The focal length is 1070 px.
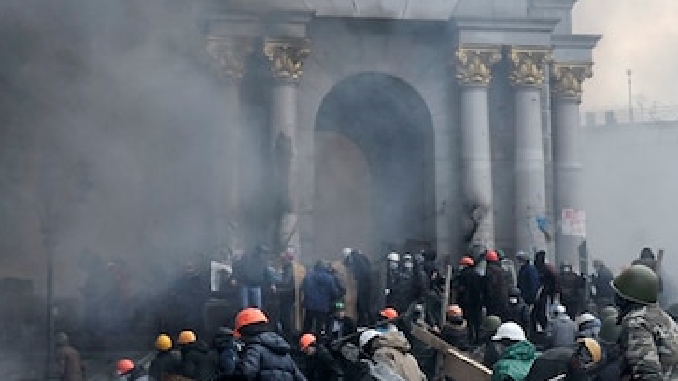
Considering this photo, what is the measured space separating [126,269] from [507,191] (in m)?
11.9

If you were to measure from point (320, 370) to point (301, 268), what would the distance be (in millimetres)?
10405

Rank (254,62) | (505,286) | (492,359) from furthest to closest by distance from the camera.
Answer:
(254,62)
(505,286)
(492,359)

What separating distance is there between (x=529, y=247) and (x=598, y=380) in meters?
15.5

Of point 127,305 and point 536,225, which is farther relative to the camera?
point 536,225

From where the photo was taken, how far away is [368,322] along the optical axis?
18.1 m

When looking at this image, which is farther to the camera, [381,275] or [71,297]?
[381,275]

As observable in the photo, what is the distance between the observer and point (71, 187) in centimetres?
893

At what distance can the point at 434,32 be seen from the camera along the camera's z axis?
25.5 metres

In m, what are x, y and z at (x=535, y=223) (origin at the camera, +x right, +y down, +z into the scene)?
(4.49, 0.76, 24.49)

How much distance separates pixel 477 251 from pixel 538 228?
78.8 inches

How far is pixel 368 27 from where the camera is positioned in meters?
25.2

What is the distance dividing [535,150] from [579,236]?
2323 millimetres

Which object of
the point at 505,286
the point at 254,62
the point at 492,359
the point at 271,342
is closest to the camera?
the point at 271,342

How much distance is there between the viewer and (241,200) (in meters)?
22.8

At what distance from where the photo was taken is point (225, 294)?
17.2m

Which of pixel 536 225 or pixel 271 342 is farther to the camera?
pixel 536 225

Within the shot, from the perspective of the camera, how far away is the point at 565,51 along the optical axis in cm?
2688

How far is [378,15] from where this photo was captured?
2457 centimetres

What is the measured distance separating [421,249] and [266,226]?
3341 millimetres

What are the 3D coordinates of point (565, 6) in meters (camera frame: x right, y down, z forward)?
(5.57, -4.53, 26.55)

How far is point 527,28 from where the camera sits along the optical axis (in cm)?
2509

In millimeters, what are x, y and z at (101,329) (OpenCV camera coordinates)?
(-3708, 2178, 16596)
